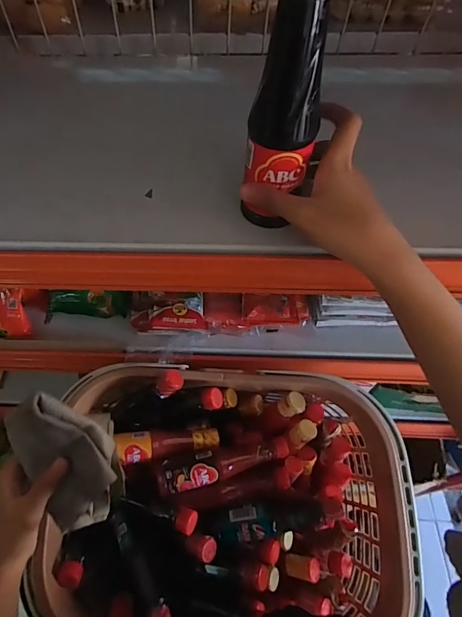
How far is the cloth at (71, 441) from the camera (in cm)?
35.7
